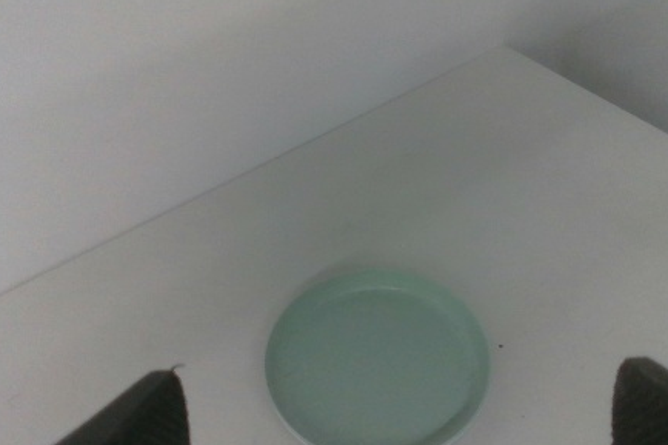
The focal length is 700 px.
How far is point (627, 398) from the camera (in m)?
0.111
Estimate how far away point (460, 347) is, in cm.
62.5
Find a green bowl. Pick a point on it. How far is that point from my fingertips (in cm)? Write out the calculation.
Where the fingertips would meet: pixel (399, 419), depth ~ 11.9 cm
Green bowl: pixel (377, 364), depth ~ 61.7 cm
Forward = object depth - fingertip depth = 61.7 - 11.9 = 49.8 cm
Right of the fingertips ~ -0.3 cm
Down from the fingertips ~ 8.1 cm
Straight-line distance = sqrt(forward**2 + right**2 + down**2) = sqrt(49.8**2 + (-0.3)**2 + 8.1**2) = 50.5 cm
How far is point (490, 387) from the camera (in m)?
0.596
